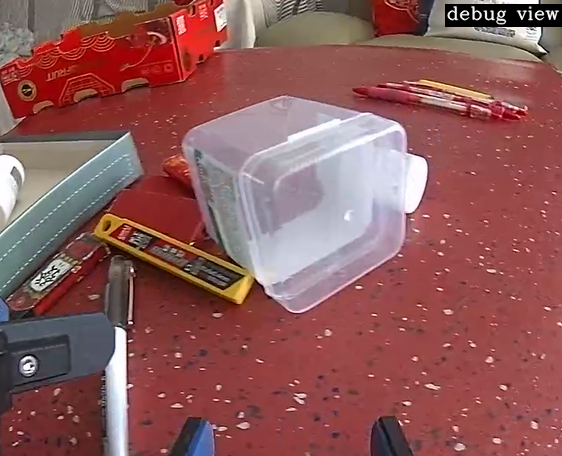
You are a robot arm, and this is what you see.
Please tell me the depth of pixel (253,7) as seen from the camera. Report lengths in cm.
103.8 centimetres
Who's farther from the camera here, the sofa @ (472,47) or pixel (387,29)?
pixel (387,29)
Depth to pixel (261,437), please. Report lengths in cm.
13.5 centimetres
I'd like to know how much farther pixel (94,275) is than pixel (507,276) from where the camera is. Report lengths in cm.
3.3 centimetres
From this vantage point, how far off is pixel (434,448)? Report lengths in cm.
12.4 centimetres
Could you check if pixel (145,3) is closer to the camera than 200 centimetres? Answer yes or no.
yes
